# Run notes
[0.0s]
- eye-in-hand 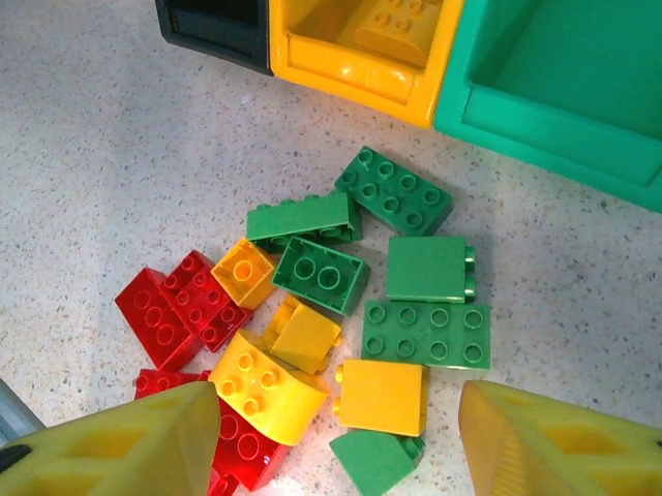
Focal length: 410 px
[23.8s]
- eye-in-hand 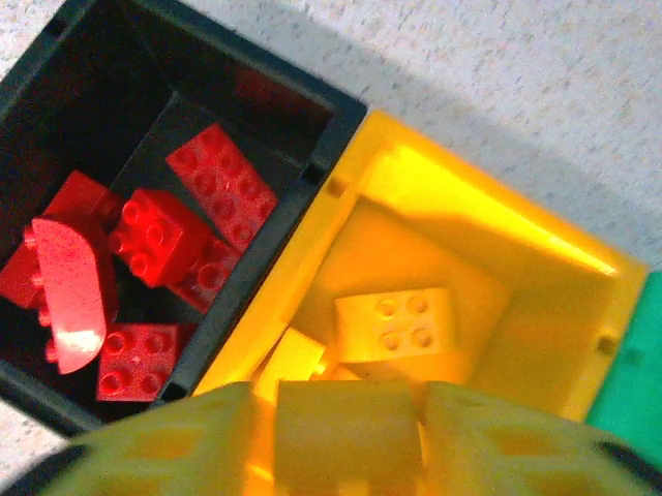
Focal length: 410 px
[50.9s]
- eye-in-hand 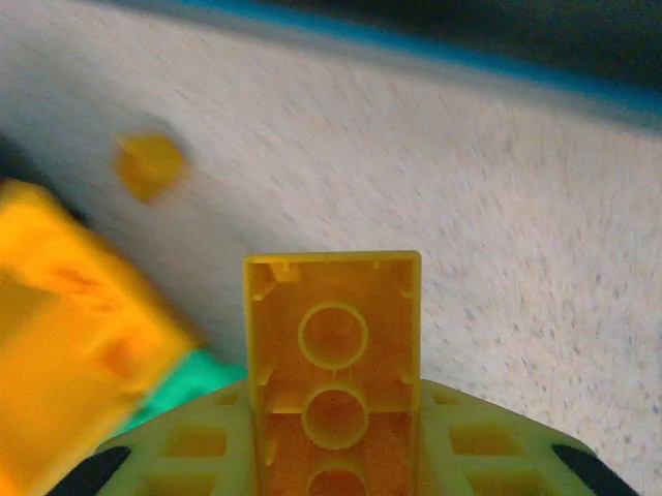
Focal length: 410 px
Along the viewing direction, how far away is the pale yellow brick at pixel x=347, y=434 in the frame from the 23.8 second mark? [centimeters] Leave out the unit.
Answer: 8.3
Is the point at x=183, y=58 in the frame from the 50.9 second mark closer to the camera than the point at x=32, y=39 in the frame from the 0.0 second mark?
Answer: yep
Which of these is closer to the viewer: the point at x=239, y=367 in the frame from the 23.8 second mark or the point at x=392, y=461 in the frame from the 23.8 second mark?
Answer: point at x=392, y=461 in the frame from the 23.8 second mark
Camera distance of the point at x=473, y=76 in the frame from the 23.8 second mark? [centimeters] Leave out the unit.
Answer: 24.2
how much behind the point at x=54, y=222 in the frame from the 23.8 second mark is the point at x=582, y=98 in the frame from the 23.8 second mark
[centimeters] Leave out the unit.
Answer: 9.2
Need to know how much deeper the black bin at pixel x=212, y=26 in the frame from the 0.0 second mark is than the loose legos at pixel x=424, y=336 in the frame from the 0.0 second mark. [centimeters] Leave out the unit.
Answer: 8.9
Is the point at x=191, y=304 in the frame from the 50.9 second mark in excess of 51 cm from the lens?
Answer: nope
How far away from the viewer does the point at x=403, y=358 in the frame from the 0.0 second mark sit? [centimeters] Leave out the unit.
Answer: 20.3
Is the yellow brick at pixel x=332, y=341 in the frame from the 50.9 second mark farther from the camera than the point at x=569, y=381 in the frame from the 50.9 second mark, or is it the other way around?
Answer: point at x=569, y=381 in the frame from the 50.9 second mark
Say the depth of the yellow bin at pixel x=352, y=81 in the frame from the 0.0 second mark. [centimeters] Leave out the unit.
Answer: 24.3
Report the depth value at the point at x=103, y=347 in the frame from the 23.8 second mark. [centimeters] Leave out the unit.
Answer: 16.7
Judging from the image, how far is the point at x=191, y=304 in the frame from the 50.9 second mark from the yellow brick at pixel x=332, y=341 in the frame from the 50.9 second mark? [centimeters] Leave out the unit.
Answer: 21.4
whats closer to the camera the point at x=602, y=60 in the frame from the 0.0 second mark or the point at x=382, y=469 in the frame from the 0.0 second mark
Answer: point at x=382, y=469 in the frame from the 0.0 second mark
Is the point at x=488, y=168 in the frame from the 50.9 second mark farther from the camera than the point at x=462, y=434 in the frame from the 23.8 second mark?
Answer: yep
